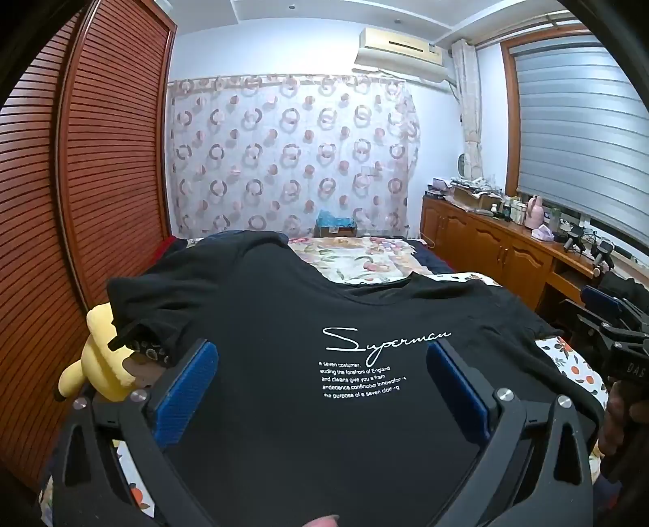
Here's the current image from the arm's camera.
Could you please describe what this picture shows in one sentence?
A black T-shirt with white lettering is spread out over a bed in a bedroom, with dark gripper jaws with blue pads in the foreground.
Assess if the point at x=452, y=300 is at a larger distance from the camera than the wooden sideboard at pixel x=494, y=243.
No
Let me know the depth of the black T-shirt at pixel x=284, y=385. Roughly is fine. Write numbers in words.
Twenty-four centimetres
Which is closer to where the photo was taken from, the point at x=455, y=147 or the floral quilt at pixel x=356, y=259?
The floral quilt at pixel x=356, y=259
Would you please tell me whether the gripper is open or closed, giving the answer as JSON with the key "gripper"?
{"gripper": "open"}
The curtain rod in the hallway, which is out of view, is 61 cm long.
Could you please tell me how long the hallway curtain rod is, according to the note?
The hallway curtain rod is 61 cm long.
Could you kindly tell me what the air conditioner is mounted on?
The white wall.
